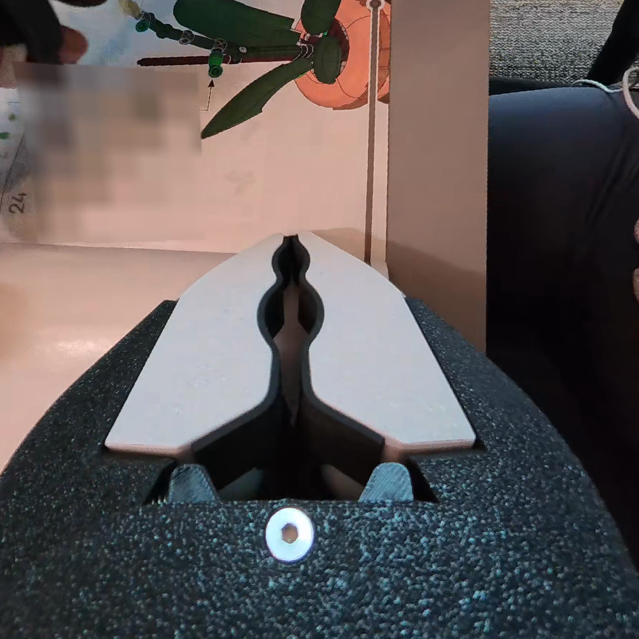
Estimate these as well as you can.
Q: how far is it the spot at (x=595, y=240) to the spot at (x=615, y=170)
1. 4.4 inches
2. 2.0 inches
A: 2. 2.0 inches
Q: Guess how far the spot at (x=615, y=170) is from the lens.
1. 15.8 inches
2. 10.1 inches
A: 2. 10.1 inches
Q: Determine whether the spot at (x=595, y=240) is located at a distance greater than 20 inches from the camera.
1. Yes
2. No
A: 2. No
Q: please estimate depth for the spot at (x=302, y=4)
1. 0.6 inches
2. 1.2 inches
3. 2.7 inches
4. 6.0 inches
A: 4. 6.0 inches
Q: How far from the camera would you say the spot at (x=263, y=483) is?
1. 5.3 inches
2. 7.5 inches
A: 1. 5.3 inches
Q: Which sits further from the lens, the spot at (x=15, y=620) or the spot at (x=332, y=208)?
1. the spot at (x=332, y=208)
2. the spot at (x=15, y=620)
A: 1. the spot at (x=332, y=208)
